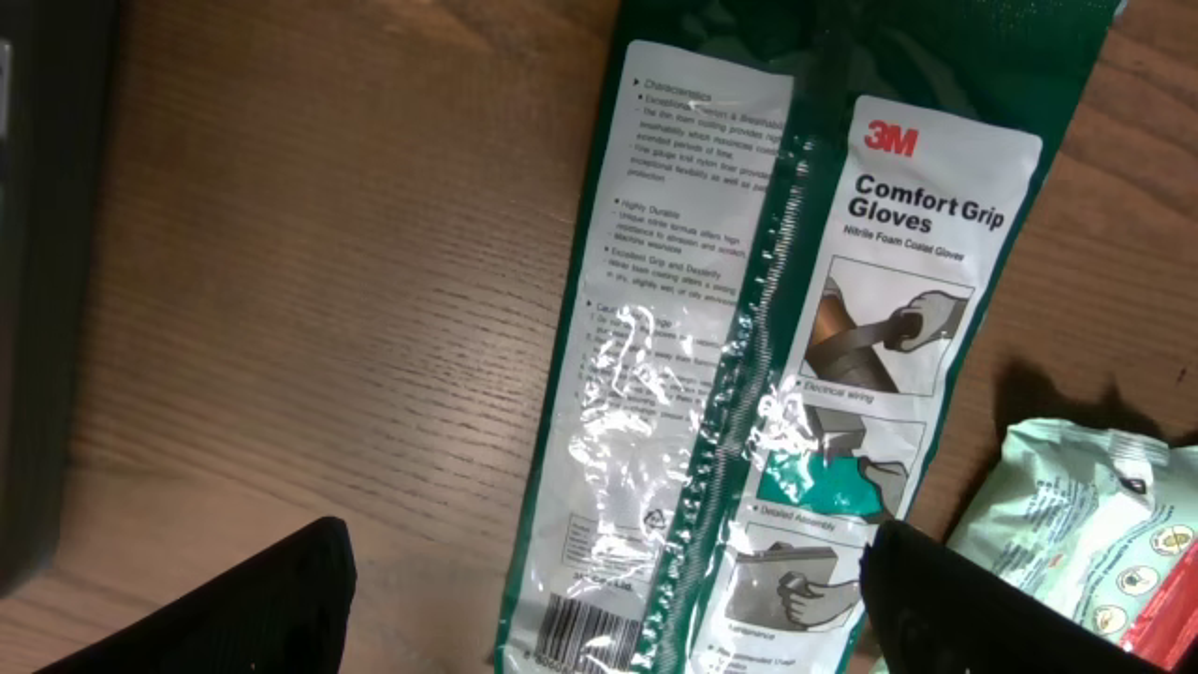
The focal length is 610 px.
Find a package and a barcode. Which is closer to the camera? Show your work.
Package: at (830, 133), depth ≈ 17.8 cm
Barcode: at (588, 637), depth ≈ 22.8 cm
Comparison: 17.8 < 22.8
Closer: package
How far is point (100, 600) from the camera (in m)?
0.26
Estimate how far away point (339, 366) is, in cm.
22.1
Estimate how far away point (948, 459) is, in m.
0.22
